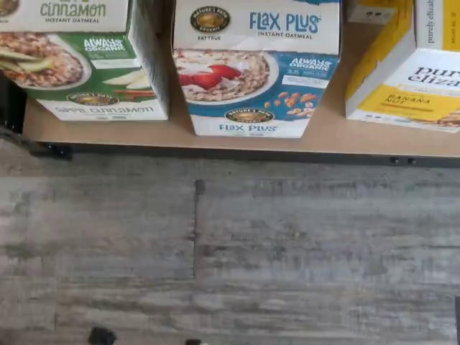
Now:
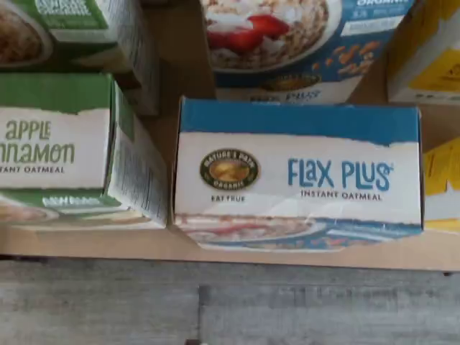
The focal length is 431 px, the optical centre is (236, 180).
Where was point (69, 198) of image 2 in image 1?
[102, 39]
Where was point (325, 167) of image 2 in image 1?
[275, 17]
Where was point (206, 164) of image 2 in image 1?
[194, 16]
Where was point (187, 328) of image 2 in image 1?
[186, 212]
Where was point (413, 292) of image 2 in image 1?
[369, 184]
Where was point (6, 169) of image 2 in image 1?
[60, 20]
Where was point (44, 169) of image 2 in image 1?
[85, 20]
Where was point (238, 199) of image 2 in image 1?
[216, 38]
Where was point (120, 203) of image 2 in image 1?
[135, 56]
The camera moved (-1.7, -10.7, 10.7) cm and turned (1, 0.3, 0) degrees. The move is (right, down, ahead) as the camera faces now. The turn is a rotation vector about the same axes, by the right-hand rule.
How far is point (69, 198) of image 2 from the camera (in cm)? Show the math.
In image 1: (102, 39)
Lens distortion: small
Without the rotation = (102, 39) rotated by (-1, -0.3, 0) degrees = (100, 47)
Parallax in y = 47 − 198 = -151 px
Pixels from centre = 47 − 180 = -133 px
Depth = (focal length × move down − pixels from centre × move ahead) ÷ parallax = (431 × (-10.7) − (-133) × 10.7) ÷ (-151) = (-4611.7 − (-1423.1)) ÷ (-151) = -3188.6 ÷ (-151) = 21.1 cm
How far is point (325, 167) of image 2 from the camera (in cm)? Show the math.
In image 1: (275, 17)
Lens distortion: small
Without the rotation = (275, 17) rotated by (-1, -0.3, 0) degrees = (272, 26)
Parallax in y = 26 − 167 = -141 px
Pixels from centre = 26 − 180 = -154 px
Depth = (focal length × move down − pixels from centre × move ahead) ÷ parallax = (431 × (-10.7) − (-154) × 10.7) ÷ (-141) = (-4611.7 − (-1647.8)) ÷ (-141) = -2963.9 ÷ (-141) = 21.0 cm
